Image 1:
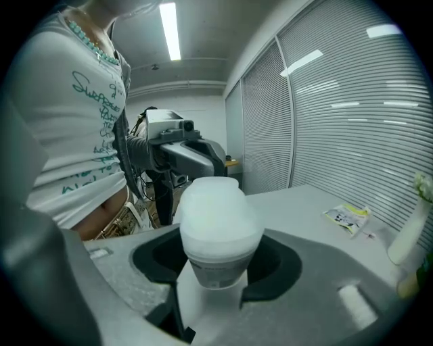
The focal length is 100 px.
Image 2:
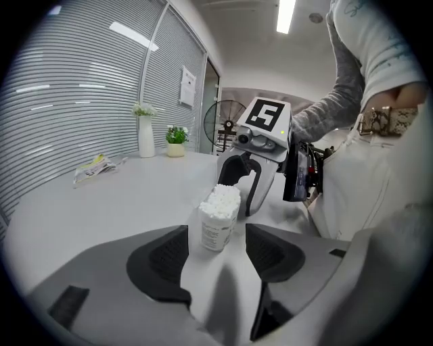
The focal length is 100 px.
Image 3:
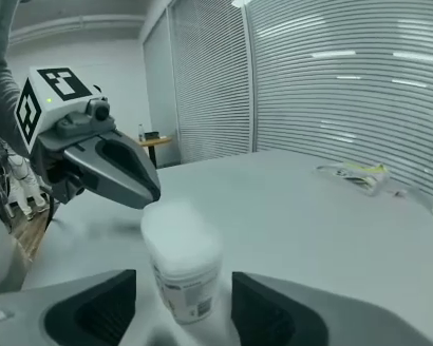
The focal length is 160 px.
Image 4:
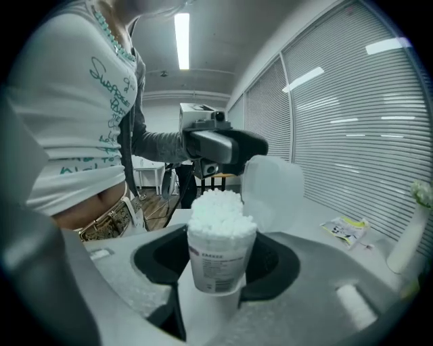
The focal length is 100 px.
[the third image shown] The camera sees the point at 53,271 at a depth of 107 mm.
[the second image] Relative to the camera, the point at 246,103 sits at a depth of 2742 mm.
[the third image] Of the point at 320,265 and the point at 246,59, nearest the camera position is the point at 320,265.
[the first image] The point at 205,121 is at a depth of 2886 mm.
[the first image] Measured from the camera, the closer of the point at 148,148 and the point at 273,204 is the point at 148,148.
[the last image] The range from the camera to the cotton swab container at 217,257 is 56 mm.
